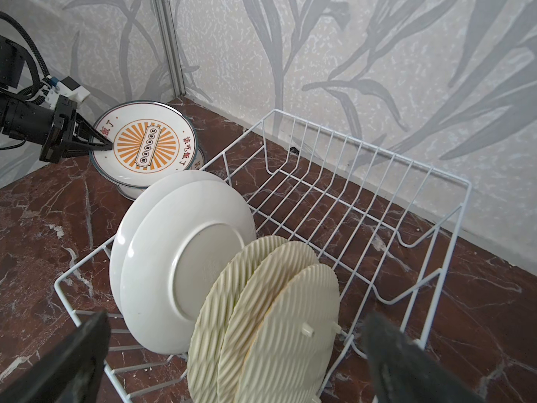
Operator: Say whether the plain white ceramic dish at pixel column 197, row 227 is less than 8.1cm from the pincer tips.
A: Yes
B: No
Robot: B
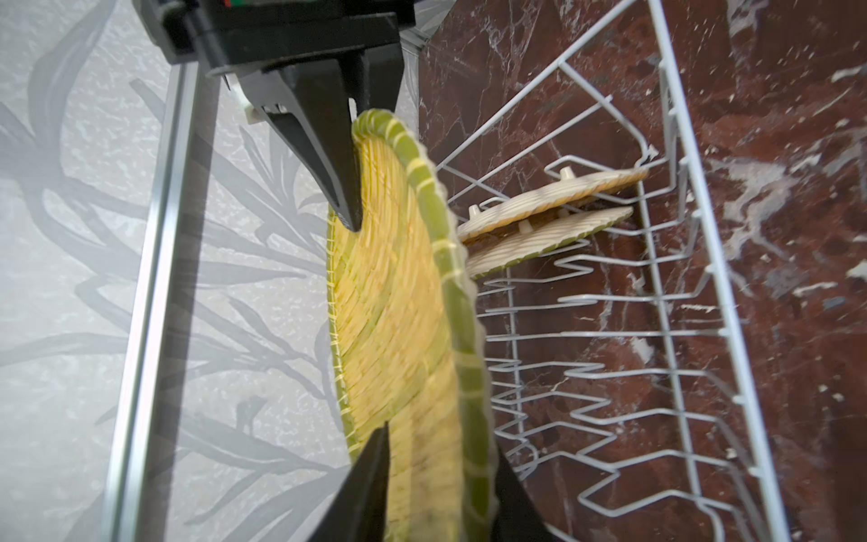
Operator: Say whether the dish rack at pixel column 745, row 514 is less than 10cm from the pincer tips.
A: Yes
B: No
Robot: B
